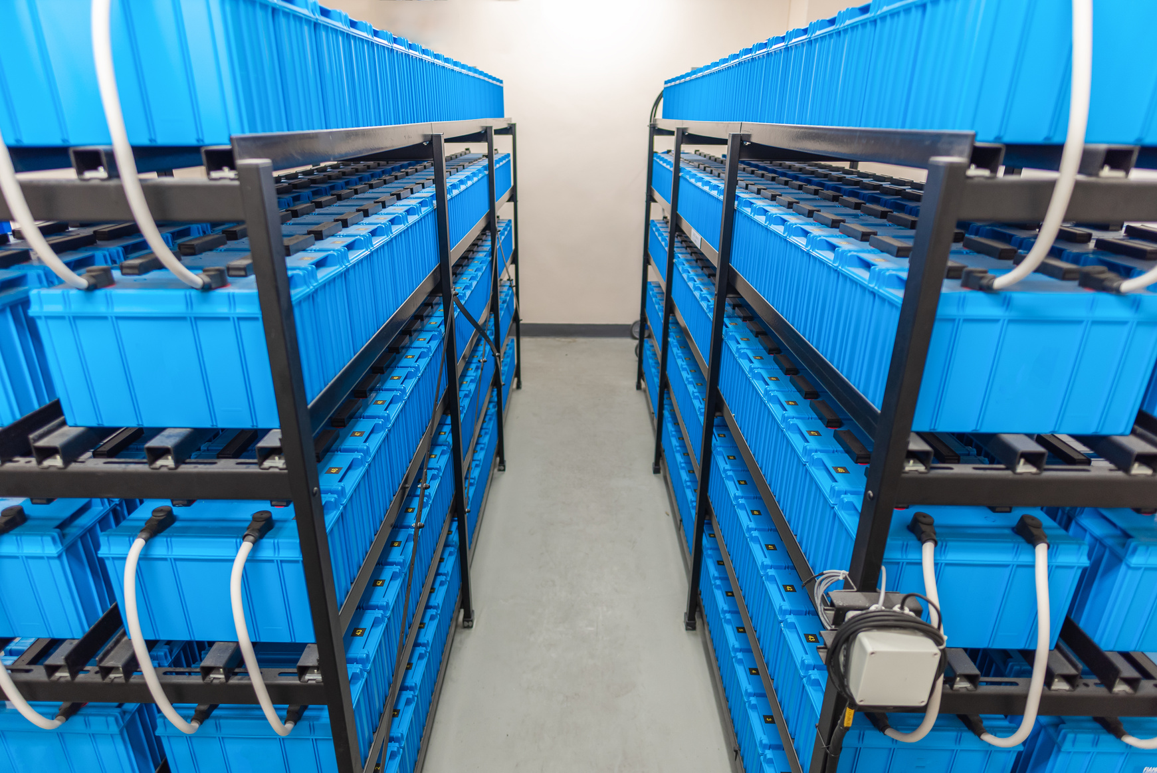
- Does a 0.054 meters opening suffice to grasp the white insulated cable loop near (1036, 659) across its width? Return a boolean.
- true
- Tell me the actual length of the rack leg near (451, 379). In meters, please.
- It measures roughly 1.6 meters.
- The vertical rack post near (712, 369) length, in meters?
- Approximately 1.6 meters.
